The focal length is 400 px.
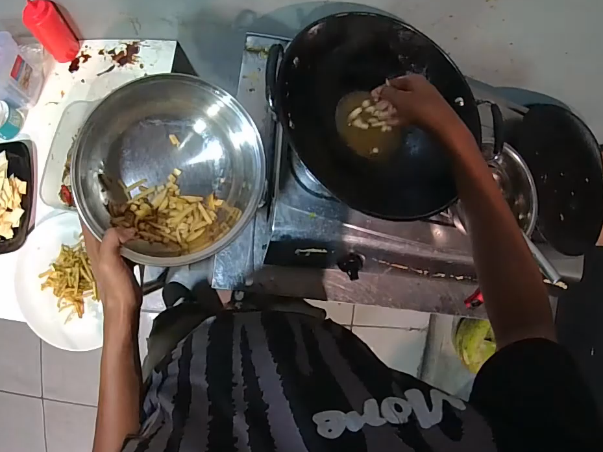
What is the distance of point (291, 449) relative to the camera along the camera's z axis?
0.224 m

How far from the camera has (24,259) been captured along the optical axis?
0.611 metres

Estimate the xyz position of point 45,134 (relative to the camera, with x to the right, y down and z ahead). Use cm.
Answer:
(-49.4, -20.4, 66.4)

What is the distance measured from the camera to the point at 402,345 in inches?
61.78

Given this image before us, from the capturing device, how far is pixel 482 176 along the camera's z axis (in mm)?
402

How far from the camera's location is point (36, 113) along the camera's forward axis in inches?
26.00

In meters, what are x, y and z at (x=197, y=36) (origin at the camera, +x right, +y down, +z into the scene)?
(-0.188, -0.383, 0.710)

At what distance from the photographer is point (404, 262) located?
66.1 centimetres

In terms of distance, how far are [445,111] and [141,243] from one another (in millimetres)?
410

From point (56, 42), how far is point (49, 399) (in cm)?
134.1

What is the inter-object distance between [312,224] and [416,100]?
0.816ft

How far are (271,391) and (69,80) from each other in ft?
2.403

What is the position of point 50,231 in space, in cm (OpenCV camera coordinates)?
(-45.9, -0.4, 63.3)

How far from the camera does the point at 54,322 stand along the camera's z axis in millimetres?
616

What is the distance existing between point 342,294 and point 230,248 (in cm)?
22.1

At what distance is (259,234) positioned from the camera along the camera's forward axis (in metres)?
0.703

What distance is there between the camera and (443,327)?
1487 millimetres

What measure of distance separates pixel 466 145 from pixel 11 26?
849 millimetres

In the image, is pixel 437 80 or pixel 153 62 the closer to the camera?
pixel 437 80
